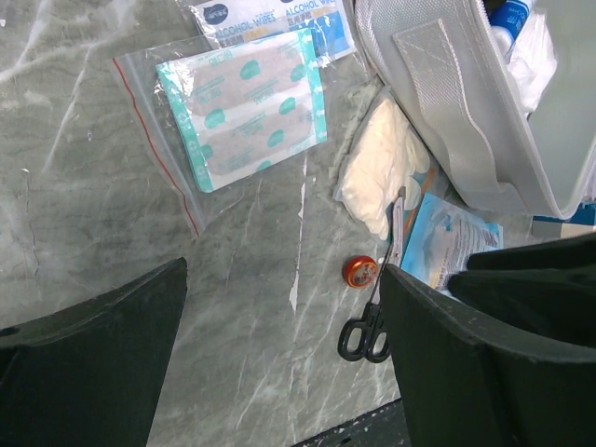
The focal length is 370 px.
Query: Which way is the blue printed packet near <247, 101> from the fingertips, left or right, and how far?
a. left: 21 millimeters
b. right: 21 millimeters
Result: a. left: 21 millimeters
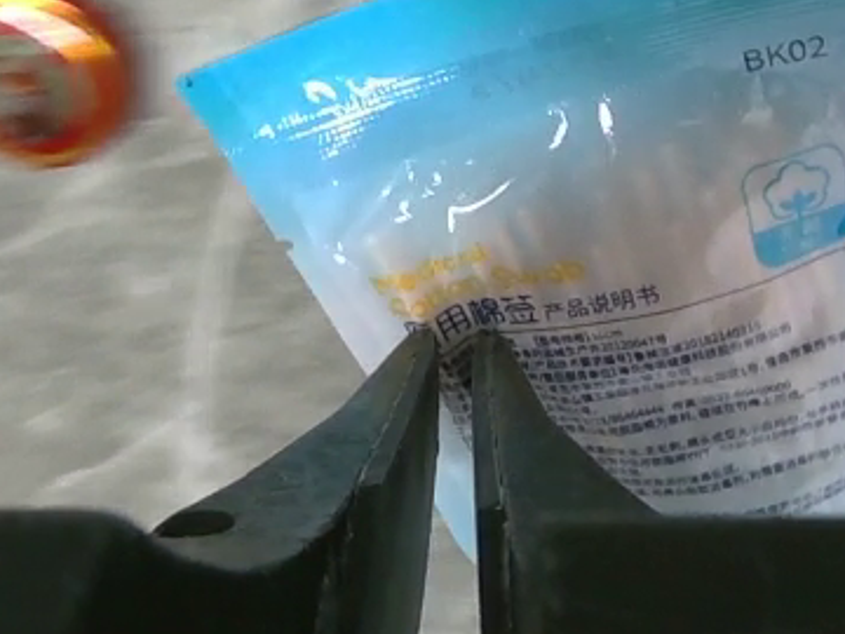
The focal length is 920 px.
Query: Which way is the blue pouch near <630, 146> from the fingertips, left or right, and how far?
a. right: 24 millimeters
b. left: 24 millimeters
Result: a. right: 24 millimeters
